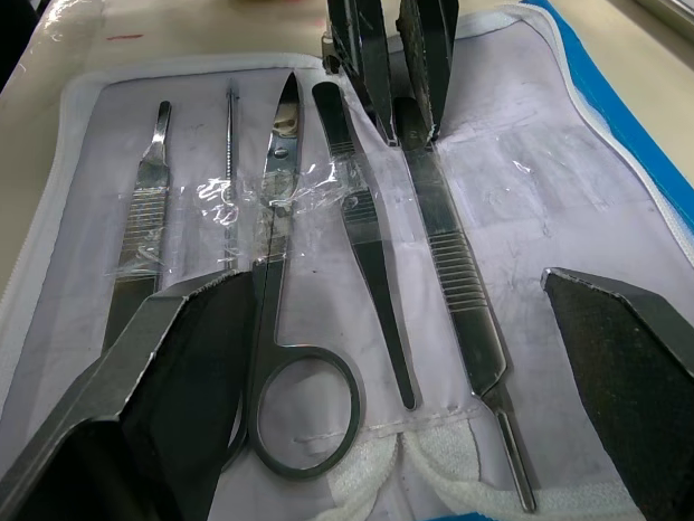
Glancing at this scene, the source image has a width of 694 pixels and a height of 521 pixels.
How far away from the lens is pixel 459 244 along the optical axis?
4.38 inches

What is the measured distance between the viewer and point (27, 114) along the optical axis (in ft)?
0.564

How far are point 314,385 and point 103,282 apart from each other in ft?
0.208

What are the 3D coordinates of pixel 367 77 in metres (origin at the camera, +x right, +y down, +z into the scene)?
(0.006, -0.055, 0.131)

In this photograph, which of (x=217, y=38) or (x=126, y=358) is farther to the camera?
(x=217, y=38)

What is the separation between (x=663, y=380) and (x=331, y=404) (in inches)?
2.31

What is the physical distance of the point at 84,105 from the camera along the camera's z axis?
159 mm

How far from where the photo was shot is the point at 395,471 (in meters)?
0.084

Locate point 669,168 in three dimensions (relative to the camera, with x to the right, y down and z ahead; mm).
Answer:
(92, -26, 122)

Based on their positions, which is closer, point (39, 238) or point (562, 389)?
point (562, 389)

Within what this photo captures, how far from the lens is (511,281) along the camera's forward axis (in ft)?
0.341

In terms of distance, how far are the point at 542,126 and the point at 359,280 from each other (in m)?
0.078

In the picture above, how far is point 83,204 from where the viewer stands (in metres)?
0.130

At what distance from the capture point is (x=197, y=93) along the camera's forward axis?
160 mm

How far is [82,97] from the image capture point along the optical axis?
6.39 inches

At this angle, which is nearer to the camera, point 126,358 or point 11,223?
point 126,358

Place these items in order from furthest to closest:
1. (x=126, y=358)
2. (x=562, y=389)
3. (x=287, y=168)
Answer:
(x=287, y=168) > (x=562, y=389) > (x=126, y=358)

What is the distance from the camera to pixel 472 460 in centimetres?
8.3

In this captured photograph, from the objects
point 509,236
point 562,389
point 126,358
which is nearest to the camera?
point 126,358

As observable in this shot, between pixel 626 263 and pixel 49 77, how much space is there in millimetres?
229

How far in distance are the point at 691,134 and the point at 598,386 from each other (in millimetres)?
105

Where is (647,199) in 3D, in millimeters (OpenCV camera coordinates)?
(80, -16, 114)

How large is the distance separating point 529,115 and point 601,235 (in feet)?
0.159
